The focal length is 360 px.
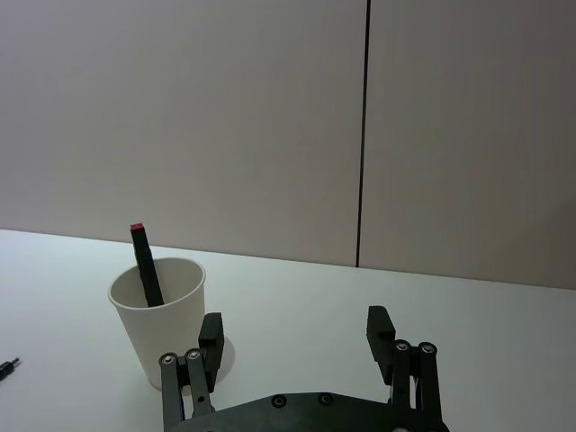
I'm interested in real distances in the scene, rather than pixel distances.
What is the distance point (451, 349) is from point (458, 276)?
17.0 centimetres

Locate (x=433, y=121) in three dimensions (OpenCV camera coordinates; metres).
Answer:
(0.203, -0.133, 0.497)

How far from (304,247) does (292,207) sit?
78mm

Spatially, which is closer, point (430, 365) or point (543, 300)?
point (430, 365)

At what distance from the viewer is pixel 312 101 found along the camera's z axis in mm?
523

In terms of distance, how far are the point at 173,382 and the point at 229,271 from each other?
1.503 ft

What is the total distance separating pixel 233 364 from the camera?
420mm

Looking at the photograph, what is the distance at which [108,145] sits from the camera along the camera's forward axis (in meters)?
0.623

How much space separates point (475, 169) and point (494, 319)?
0.699ft

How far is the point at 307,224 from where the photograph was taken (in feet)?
1.991

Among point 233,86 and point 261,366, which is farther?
point 233,86

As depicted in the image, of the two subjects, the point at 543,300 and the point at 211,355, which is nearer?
the point at 211,355

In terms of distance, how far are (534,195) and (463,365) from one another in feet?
0.875

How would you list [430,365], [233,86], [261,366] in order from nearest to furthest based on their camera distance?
[430,365] → [261,366] → [233,86]

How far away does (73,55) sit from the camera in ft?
1.815

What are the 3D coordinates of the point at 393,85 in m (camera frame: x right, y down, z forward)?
(0.145, -0.182, 0.490)

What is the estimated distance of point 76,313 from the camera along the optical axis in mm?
499

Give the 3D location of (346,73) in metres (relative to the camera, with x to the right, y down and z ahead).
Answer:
(0.080, -0.202, 0.498)

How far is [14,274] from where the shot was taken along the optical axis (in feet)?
1.920

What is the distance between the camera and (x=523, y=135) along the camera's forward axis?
477 mm

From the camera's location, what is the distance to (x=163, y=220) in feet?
2.187

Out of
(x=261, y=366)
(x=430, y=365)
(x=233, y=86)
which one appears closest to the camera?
(x=430, y=365)

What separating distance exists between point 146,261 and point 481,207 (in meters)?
0.468
